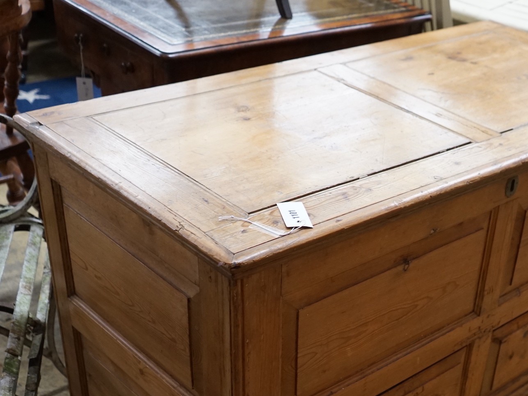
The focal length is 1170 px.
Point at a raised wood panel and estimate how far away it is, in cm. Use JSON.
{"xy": [280, 139], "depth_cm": 205.6}
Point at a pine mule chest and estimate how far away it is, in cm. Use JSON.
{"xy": [344, 302], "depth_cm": 197.8}
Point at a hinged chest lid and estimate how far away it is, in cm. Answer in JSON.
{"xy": [345, 129], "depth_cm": 211.8}
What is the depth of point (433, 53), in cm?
251.6
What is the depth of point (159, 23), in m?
2.663
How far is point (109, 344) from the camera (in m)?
2.156
